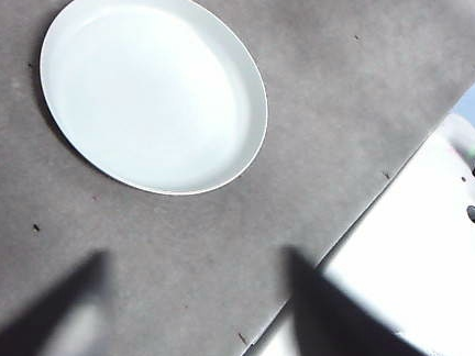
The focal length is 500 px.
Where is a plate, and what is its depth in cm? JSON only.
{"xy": [153, 88], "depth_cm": 40.4}
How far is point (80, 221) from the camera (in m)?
0.337
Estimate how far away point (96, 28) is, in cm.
40.1
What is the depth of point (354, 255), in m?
0.422
